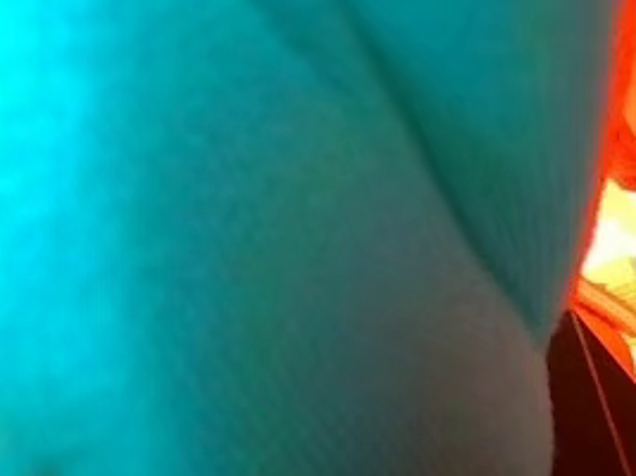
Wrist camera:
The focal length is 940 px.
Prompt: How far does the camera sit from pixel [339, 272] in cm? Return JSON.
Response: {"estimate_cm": 5.4}

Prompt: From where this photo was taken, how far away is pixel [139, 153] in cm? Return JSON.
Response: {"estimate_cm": 4.9}

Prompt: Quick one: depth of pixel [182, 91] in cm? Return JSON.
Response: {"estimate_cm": 4.9}

